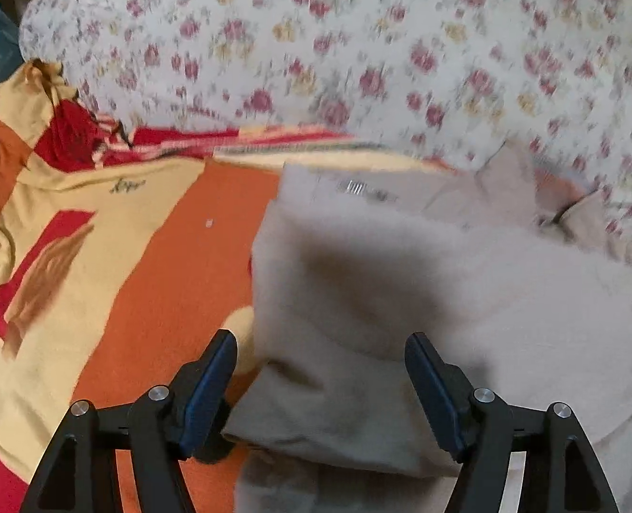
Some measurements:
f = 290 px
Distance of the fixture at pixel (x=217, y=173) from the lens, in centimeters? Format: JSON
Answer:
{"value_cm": null}
Find an orange blanket. Give the pixel, then the depth in centimeters. Format: JSON
Answer:
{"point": [157, 278], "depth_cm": 16.7}
